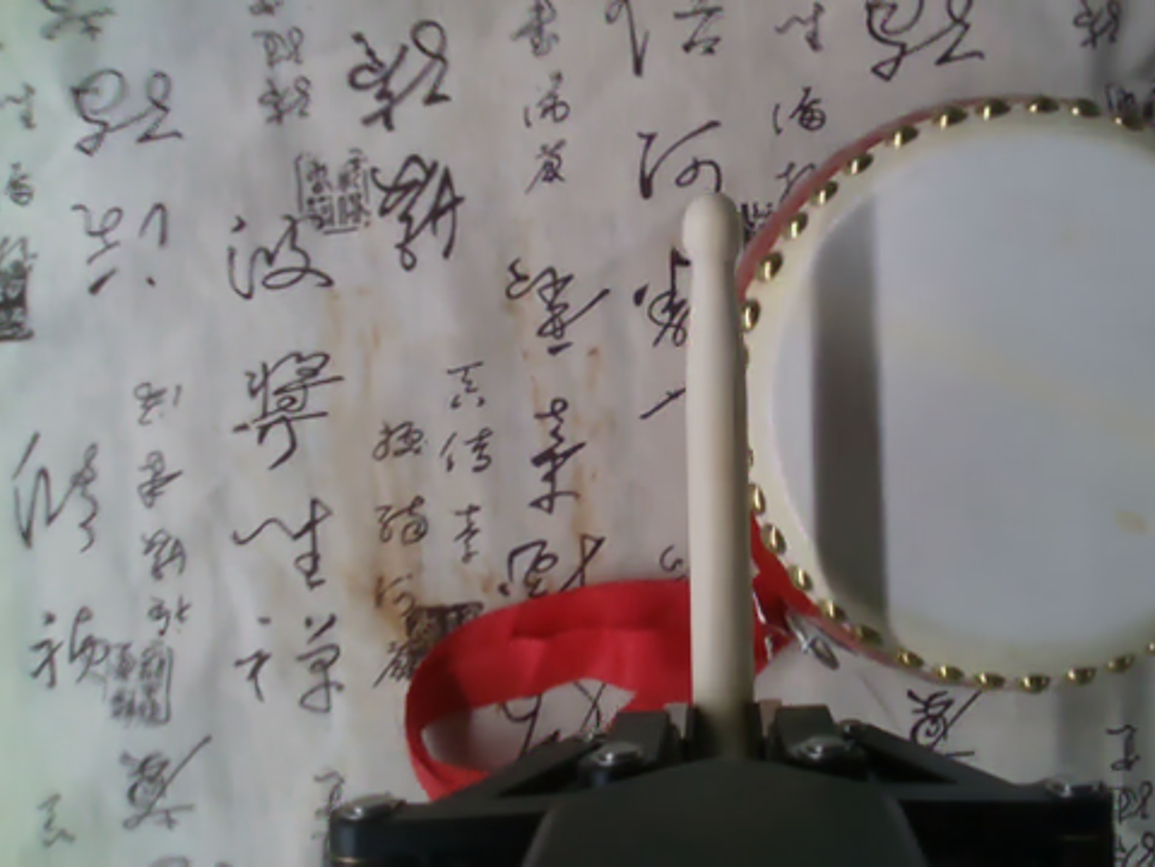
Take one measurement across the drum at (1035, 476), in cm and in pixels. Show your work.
Physical size ≈ 16.3 cm
Opposite edges: (1012, 100), (1049, 684)
Size in pixels = √((1049 - 1012)² + (684 - 100)²) = 585 px
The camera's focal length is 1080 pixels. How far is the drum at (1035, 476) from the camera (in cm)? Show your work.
Depth = focal length × physical size / size in pixels = 1080 × 16.3 / 585 = 30.1 cm
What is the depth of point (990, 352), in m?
0.295
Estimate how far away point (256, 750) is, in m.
0.424
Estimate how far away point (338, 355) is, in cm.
41.9
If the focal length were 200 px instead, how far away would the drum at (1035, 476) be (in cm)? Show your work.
Depth = focal length × physical size / size in pixels = 200 × 16.3 / 585 = 5.6 cm
